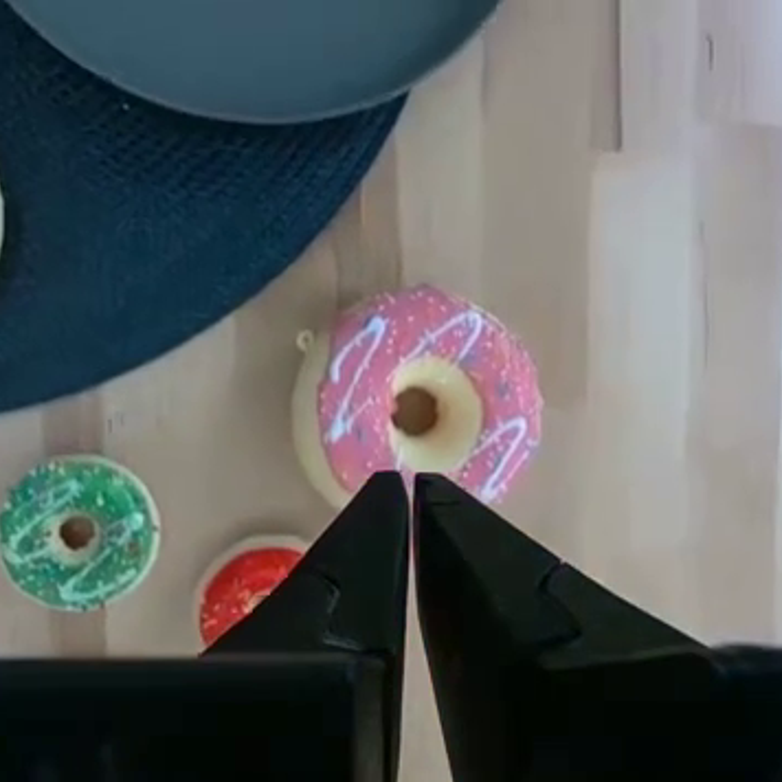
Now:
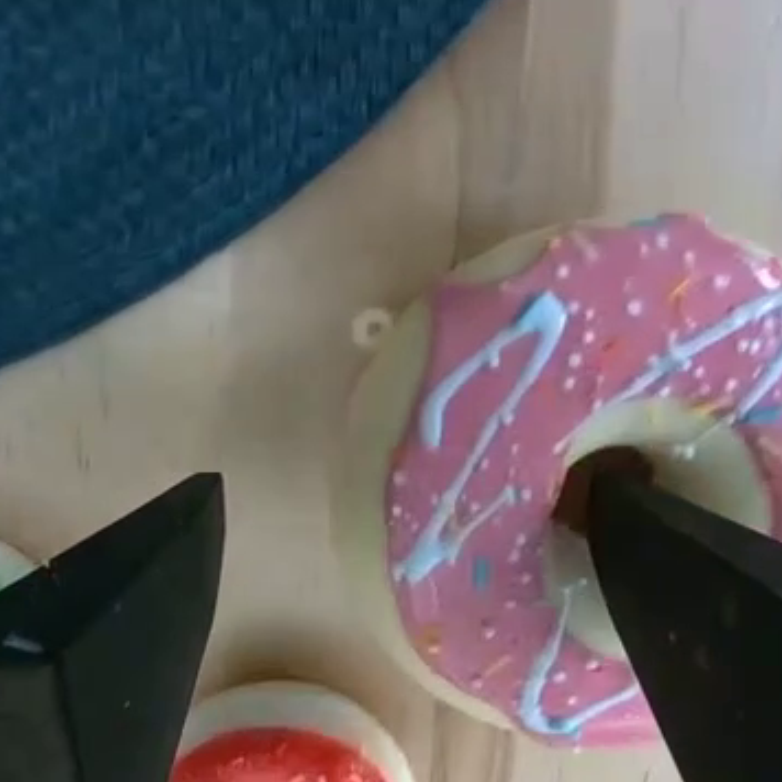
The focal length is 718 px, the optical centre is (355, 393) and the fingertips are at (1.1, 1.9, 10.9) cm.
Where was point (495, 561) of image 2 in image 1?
[367, 430]
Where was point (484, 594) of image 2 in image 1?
[364, 445]
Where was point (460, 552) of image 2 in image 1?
[351, 427]
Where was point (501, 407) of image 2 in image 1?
[363, 362]
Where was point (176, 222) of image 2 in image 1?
[210, 302]
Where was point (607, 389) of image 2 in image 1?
[404, 352]
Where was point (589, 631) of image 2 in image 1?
[413, 464]
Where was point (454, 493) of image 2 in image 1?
[346, 400]
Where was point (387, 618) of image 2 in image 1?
[321, 465]
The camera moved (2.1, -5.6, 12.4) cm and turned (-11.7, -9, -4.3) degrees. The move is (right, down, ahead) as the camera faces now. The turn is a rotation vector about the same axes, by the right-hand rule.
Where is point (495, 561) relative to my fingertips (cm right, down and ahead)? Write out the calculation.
Match in image 1: (367, 430)
Lens distortion: small
Corrected for the turn = (367, 430) rotated by (11.7, 9, 4.3) degrees = (485, 287)
Disparity in y = 287 - 561 = -274 px
Pixels from centre = 287 - 393 = -106 px
Depth = (focal length * move down - pixels from centre * move ahead) / disparity = (718 * (-5.6) - (-106) * 12.4) / (-274) = (-4020.8 - (-1314.4)) / (-274) = -2706.4 / (-274) = 9.9 cm
Right of the camera = (x - centre x) * depth / focal length = (495 - 355) * 9.9 / 718 = 1.9 cm
Down from the camera = (y - centre y) * depth / focal length = (561 - 393) * 9.9 / 718 = 2.3 cm
Offset = (right, down, depth) - fingertips = (1.9, 2.3, 9.9) - (1.1, 1.9, 10.9) = (0.8, 0.4, -1.0) cm
Would closing now pinch that exact spot? yes
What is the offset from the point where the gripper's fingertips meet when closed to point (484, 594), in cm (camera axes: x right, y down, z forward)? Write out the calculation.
Match in image 1: (364, 445)
Lens distortion: small
Corrected for the turn = (364, 445) rotated by (11.7, 9, 4.3) degrees = (480, 302)
Disparity in y = 302 - 594 = -292 px
Pixels from centre = 302 - 393 = -91 px
Depth = (focal length * move down - pixels from centre * move ahead) / disparity = (718 * (-5.6) - (-91) * 12.4) / (-292) = (-4020.8 - (-1128.4)) / (-292) = -2892.4 / (-292) = 9.9 cm
Right of the camera = (x - centre x) * depth / focal length = (484 - 355) * 9.9 / 718 = 1.8 cm
Down from the camera = (y - centre y) * depth / focal length = (594 - 393) * 9.9 / 718 = 2.8 cm
Offset = (right, down, depth) - fingertips = (1.8, 2.8, 9.9) - (1.1, 1.9, 10.9) = (0.7, 0.9, -1.0) cm
Would closing now pinch that exact spot? yes
